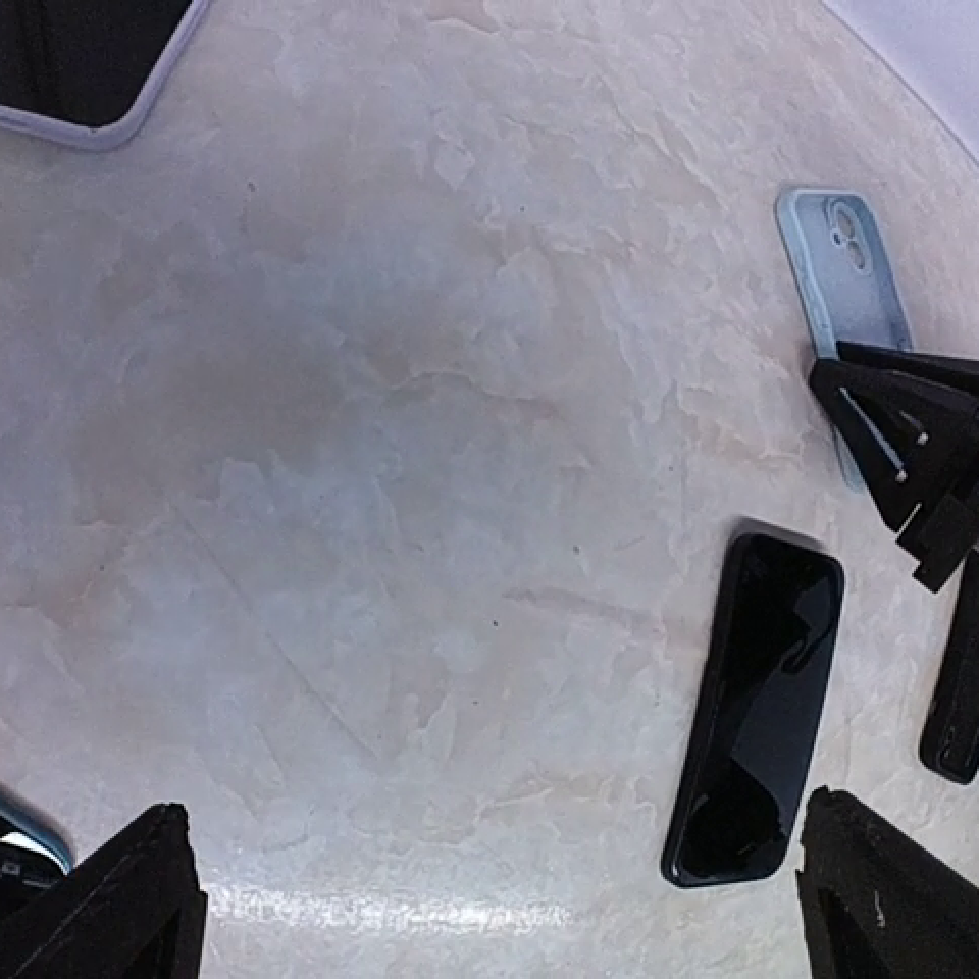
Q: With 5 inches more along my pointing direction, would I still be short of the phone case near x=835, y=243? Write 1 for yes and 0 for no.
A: 1
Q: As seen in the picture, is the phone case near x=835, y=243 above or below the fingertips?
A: above
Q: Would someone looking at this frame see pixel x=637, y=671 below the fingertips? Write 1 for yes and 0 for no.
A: 0
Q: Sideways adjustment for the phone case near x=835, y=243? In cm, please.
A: 18 centimeters right
